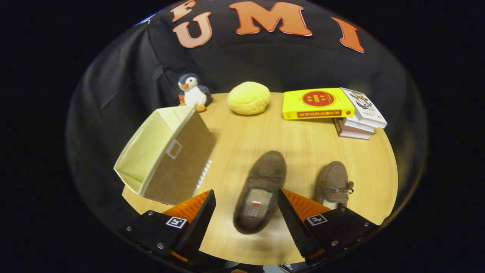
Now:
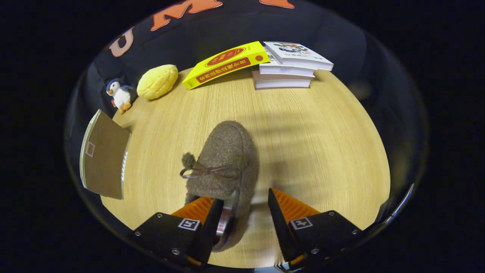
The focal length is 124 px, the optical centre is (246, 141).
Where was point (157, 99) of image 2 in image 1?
[247, 116]
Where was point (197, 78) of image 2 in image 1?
[297, 113]
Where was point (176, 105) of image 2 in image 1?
[275, 130]
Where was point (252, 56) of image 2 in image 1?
[344, 110]
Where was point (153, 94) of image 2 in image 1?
[247, 111]
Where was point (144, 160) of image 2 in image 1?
[239, 174]
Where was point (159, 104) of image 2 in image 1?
[251, 122]
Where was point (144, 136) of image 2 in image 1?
[238, 150]
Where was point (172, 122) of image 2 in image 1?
[275, 147]
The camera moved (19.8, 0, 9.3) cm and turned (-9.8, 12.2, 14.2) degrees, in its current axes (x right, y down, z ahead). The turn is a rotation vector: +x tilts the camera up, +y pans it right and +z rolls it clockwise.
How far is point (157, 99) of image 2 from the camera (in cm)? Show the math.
Same point in image 1: (247, 116)
Lens distortion: too large to triangulate
Estimated depth ≈ 35.5 cm
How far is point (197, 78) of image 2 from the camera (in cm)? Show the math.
Same point in image 1: (297, 113)
Lens distortion: too large to triangulate
Estimated depth ≈ 30.2 cm
